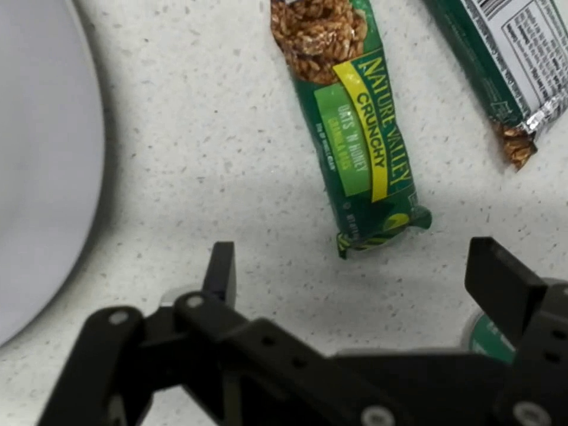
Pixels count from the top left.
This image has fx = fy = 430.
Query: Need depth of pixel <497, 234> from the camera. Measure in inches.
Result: Close to 10 in.
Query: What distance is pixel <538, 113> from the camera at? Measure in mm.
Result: It's about 216 mm away.
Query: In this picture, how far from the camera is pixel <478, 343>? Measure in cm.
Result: The camera is 27 cm from pixel <478, 343>.
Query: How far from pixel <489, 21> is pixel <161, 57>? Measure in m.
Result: Close to 0.15 m.
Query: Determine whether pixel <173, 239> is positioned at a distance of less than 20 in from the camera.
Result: Yes
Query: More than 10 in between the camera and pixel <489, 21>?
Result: No
